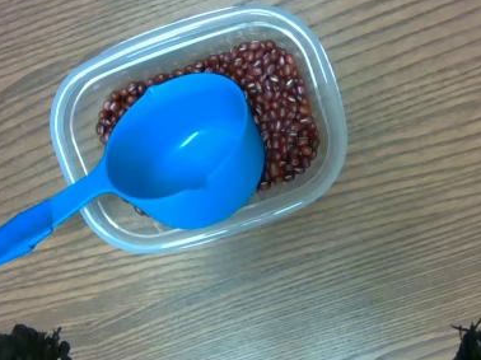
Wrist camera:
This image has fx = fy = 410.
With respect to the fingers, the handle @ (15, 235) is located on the left.
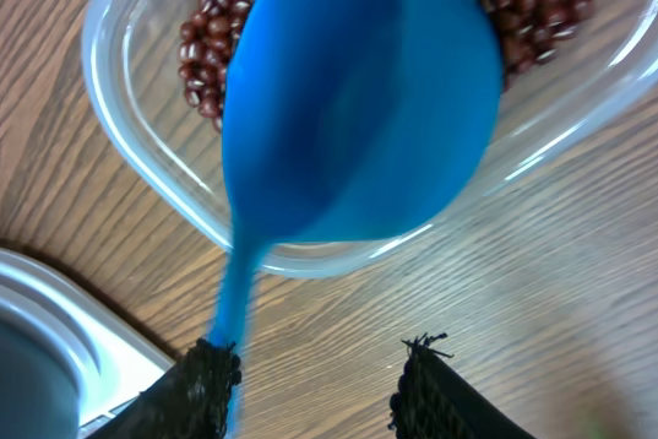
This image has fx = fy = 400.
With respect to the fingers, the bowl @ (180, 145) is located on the left.
